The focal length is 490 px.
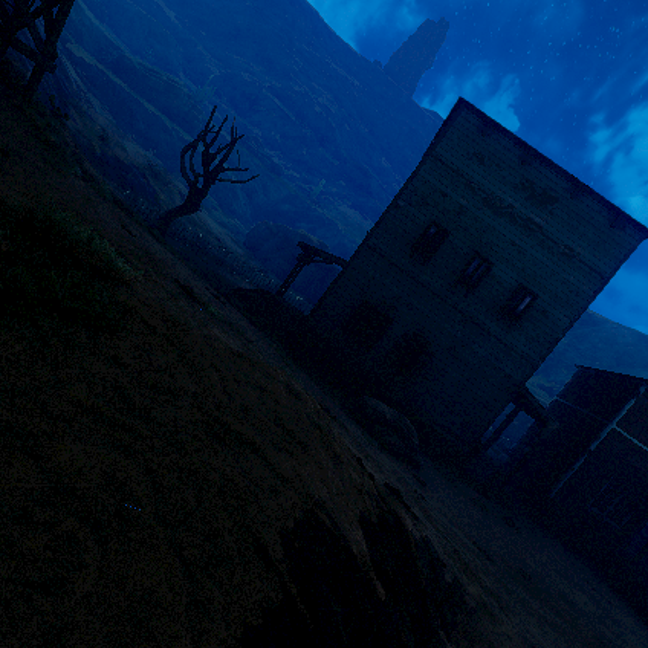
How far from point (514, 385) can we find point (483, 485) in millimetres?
4034

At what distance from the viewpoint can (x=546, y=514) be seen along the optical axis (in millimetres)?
20785

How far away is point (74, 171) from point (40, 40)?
2881 millimetres

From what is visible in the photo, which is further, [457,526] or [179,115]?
[179,115]

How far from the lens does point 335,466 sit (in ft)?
12.4

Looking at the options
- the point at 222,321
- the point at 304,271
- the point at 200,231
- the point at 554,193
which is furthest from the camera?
the point at 304,271

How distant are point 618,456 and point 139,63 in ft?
202

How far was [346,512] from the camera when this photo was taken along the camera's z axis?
10.9ft

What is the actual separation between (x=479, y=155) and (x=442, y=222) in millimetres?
2699

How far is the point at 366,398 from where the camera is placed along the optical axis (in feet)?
52.4

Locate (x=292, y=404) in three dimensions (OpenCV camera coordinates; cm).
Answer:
(-26, 65, 394)

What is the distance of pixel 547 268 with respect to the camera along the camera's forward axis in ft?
60.7

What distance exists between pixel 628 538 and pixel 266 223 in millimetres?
40704

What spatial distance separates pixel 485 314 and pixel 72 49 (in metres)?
49.0

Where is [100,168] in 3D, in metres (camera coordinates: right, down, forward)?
(-13.04, -9.01, 27.65)

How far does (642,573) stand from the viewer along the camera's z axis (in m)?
19.9

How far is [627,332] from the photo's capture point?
2826 inches

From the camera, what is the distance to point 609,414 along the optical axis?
20.9 m

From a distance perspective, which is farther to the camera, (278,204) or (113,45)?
(278,204)

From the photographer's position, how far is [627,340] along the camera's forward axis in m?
70.0

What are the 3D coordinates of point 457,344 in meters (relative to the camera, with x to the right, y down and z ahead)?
(5.01, 0.78, 18.88)

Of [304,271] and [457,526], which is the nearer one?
[457,526]

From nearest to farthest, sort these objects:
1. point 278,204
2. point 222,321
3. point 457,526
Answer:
point 222,321 → point 457,526 → point 278,204
